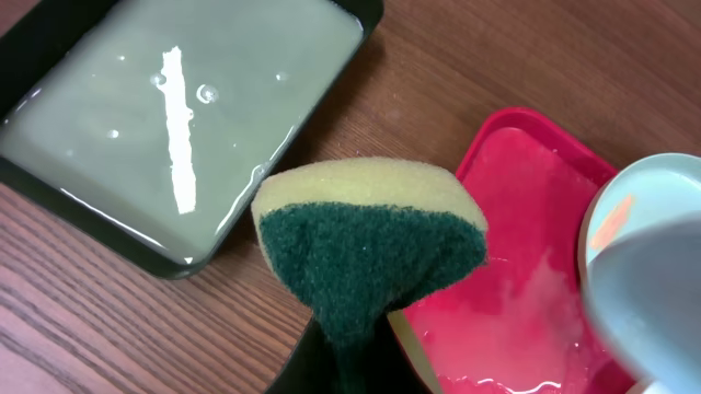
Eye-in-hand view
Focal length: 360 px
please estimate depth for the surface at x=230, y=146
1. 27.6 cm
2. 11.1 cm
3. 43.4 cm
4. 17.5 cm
1. 27.6 cm
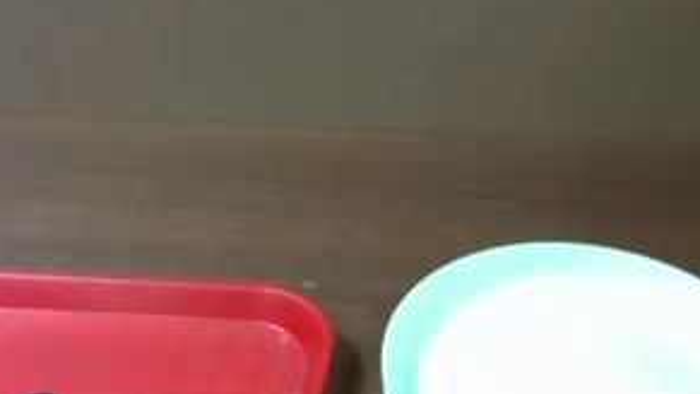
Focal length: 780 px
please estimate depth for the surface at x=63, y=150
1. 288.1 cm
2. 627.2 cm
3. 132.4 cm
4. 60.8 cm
4. 60.8 cm
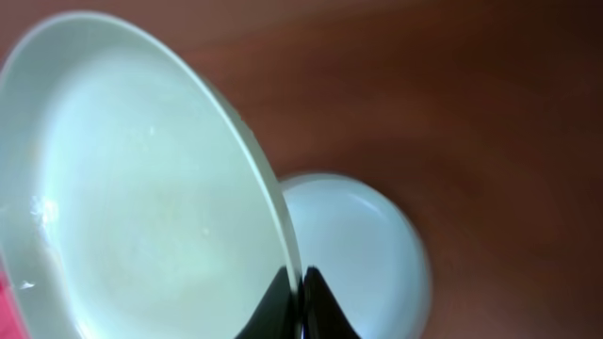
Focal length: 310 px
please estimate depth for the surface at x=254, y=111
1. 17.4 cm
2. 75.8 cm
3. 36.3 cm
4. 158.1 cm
3. 36.3 cm
